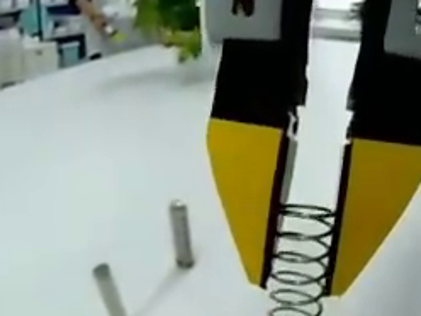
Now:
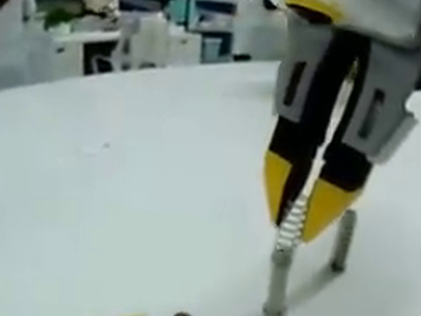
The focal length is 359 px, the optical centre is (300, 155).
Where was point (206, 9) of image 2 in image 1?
[58, 14]
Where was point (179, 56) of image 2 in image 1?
[36, 69]
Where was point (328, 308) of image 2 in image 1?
[182, 312]
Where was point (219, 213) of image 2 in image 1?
[63, 230]
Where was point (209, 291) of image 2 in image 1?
out of view
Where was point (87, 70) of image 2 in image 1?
out of view
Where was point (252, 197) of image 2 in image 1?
[94, 205]
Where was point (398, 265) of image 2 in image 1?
hidden
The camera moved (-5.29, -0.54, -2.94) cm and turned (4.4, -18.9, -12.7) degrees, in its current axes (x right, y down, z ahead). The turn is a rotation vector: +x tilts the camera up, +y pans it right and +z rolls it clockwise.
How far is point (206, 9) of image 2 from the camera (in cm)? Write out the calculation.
Match in image 1: (58, 14)
Lens distortion: too large to triangulate
Estimated depth ≈ 435.9 cm
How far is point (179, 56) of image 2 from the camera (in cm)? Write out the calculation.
Match in image 1: (36, 69)
Lens distortion: too large to triangulate
Estimated depth ≈ 305.1 cm
